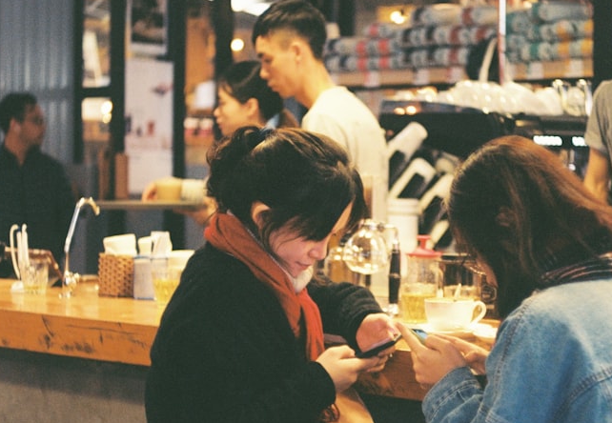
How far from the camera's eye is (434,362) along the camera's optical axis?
189cm

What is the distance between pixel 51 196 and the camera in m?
6.45

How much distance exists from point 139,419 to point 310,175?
115cm

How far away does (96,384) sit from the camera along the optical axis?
10.0ft

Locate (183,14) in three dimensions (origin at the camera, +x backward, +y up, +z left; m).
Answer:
(-6.96, 1.25, 0.78)

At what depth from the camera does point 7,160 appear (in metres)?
6.31

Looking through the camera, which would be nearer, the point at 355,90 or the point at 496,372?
the point at 496,372

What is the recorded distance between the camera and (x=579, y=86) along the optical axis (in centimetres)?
497

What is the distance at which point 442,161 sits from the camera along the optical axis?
14.9 feet

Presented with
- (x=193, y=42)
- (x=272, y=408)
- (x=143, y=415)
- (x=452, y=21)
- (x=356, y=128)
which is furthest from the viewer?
(x=193, y=42)

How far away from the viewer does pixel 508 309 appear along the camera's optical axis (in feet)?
5.89

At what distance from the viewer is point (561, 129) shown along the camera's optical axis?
451cm

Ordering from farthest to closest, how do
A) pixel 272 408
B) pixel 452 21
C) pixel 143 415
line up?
pixel 452 21
pixel 143 415
pixel 272 408

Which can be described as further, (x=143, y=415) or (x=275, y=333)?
(x=143, y=415)

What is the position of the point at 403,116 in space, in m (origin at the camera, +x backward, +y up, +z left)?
(-4.60, 0.40, -0.41)

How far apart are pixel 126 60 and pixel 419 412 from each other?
4866mm

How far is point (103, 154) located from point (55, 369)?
4.01 m

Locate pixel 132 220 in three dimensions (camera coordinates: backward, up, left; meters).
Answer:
(-7.73, -0.06, 1.22)

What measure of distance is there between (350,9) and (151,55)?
131 centimetres

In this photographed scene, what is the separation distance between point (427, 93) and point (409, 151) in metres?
0.48

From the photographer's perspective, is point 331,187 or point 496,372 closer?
point 496,372

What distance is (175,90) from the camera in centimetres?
690

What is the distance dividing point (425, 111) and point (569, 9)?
1.20m
